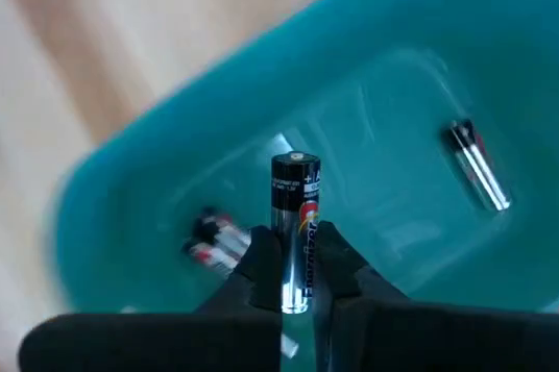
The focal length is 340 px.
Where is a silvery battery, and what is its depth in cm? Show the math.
Position in the image: (476, 167)
Edge pixels: (456, 122), (498, 210)
Size in the image = √((498 - 456)² + (210 - 122)²) = 98 px
Actual size ≈ 5.2 cm
Distance from the camera = focal length · actual size / size in the image = 340 · 5.2 / 98 = 18.0 cm
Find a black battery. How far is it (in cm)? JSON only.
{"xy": [295, 190], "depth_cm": 9.0}
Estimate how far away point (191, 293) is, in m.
0.18
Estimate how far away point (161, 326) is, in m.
0.04
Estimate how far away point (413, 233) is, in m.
0.18
